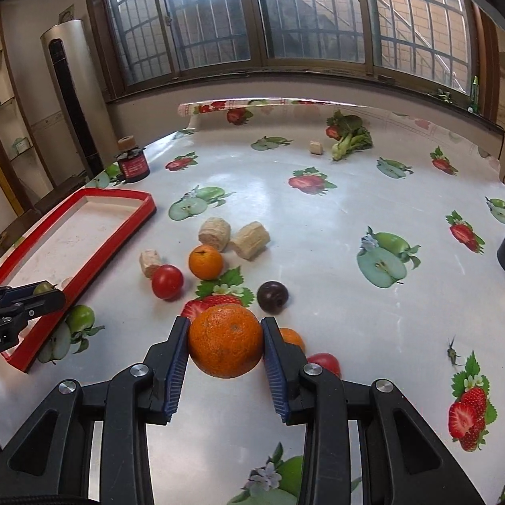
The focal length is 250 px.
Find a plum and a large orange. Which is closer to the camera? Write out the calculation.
Plum: pixel (272, 298), depth ~ 20.0 cm
Large orange: pixel (224, 340), depth ~ 10.2 cm
Depths: 10.2 < 20.0
Closer: large orange
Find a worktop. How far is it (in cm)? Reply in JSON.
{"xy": [318, 232], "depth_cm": 27.2}
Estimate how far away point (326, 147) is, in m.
0.444
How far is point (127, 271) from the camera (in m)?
0.278
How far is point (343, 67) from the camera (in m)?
0.876
